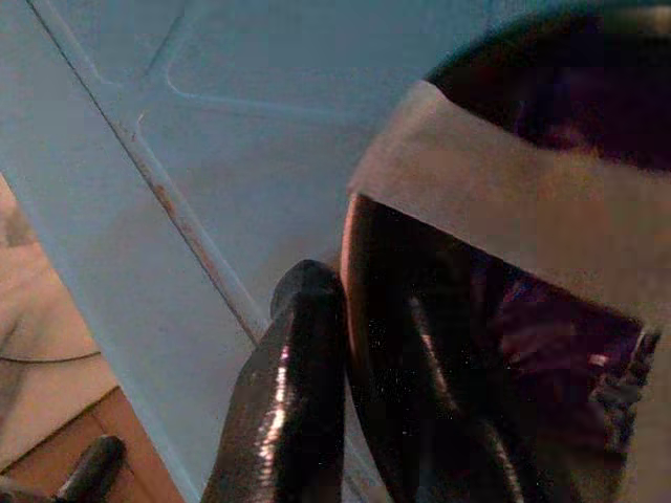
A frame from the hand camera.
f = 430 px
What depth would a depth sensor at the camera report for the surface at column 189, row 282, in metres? 0.122 m
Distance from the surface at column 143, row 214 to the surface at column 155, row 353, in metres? 0.041 m
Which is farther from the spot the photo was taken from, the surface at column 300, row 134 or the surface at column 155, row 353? the surface at column 300, row 134
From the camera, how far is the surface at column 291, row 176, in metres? 0.136 m
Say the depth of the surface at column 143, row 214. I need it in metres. 0.127 m
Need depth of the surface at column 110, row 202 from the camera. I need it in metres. 0.127 m
